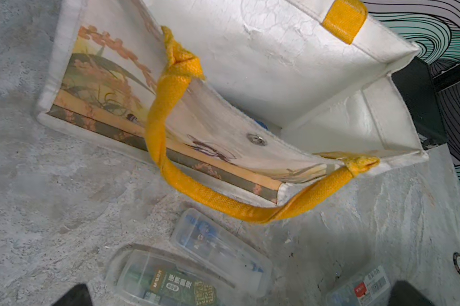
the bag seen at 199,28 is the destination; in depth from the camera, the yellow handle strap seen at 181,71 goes farther
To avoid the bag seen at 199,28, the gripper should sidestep right.
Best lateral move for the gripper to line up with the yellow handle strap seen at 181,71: left.
